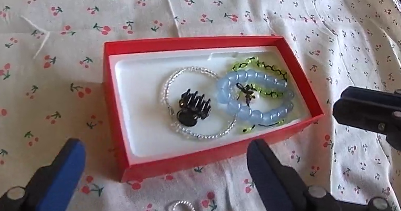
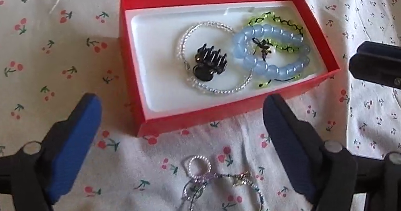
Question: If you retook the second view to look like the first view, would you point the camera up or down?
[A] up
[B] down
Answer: [A] up

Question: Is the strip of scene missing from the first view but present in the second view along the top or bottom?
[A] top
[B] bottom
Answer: [B] bottom

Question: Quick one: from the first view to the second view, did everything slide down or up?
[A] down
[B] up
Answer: [B] up

